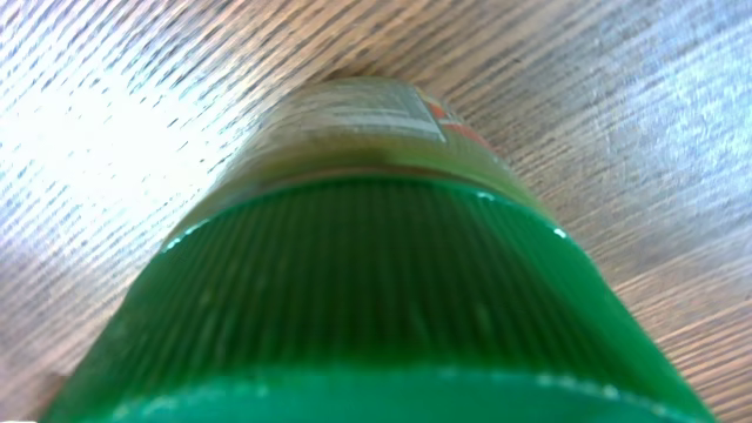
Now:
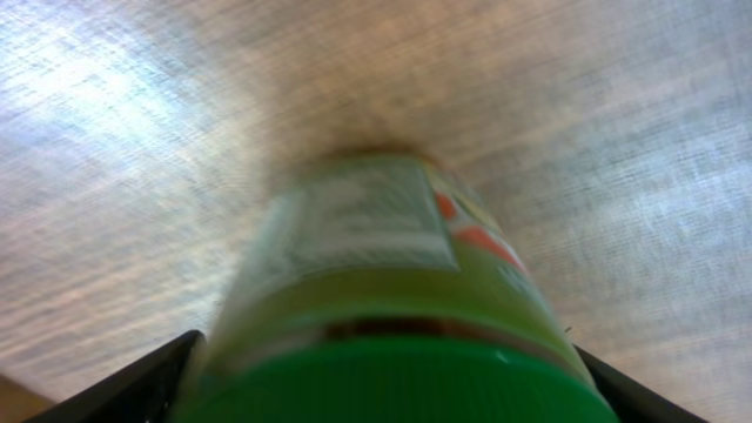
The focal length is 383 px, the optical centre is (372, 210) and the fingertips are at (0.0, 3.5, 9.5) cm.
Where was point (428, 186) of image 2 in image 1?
[417, 96]
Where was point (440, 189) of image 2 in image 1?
[429, 100]
